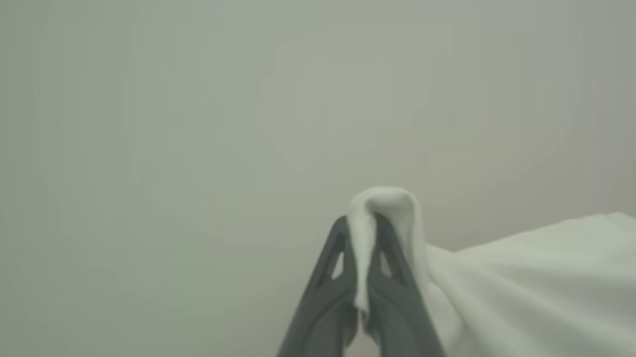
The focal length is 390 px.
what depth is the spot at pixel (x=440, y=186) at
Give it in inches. Estimated at 15.9 in.
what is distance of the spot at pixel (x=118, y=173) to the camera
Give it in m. The camera is 0.351 m from the spot at pixel (x=118, y=173).
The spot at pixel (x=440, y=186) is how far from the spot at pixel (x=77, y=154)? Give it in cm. About 33.1 cm apart.
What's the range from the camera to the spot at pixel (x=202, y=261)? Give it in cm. Somewhere near 35.5 cm.
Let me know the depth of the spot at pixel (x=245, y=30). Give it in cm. Its depth is about 36.7 cm.
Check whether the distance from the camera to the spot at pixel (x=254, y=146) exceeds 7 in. Yes
